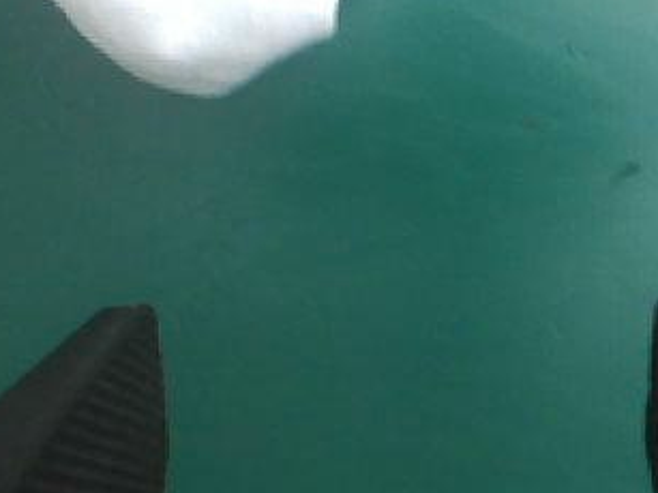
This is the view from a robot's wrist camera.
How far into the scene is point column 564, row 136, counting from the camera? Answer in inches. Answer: 7.4
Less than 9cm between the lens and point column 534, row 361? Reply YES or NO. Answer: NO
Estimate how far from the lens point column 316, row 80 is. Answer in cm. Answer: 19.0
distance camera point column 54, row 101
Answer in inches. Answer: 7.7
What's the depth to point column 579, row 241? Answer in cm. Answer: 19.5
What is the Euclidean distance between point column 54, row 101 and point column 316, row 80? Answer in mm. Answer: 48
